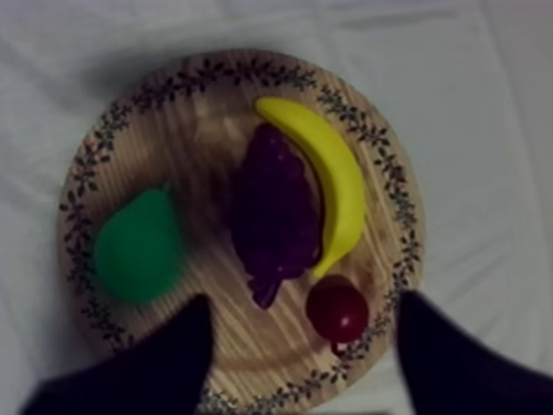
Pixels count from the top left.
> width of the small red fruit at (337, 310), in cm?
I'd put it at 5 cm.
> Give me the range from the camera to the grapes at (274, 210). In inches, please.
Its depth is about 12 in.
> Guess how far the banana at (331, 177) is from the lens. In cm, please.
About 32 cm from the camera.
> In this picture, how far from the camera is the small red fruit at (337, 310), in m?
Somewhere near 0.33 m.
